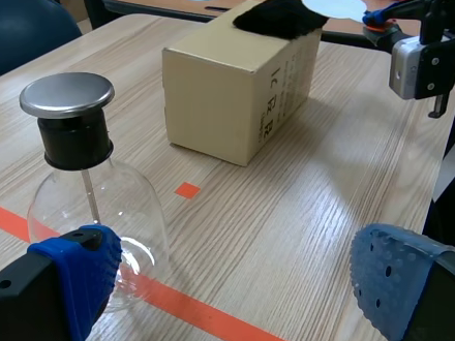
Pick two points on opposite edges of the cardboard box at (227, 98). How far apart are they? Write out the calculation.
True span: about 12.3 cm
Edges: (209, 153), (249, 33)
Span in the image = sqrt((249 - 209)^2 + (153 - 33)^2) = 126 px
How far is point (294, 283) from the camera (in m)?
0.310
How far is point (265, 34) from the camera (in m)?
0.399
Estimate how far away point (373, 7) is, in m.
0.760
